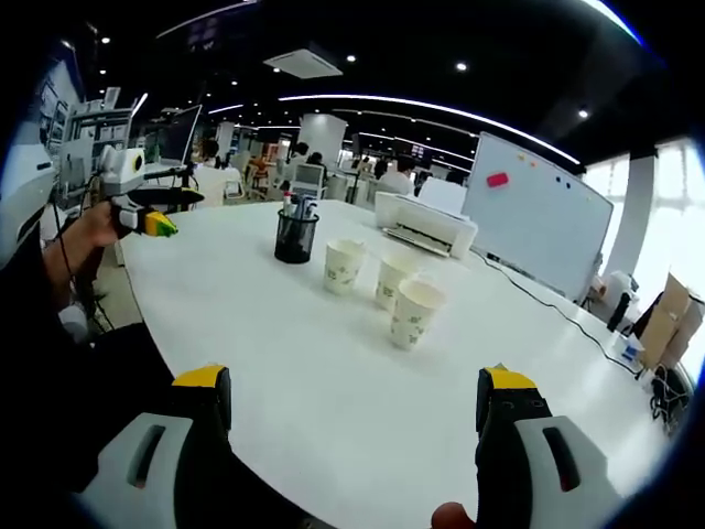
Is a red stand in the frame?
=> no
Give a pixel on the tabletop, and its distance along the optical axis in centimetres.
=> (329, 375), 25 centimetres
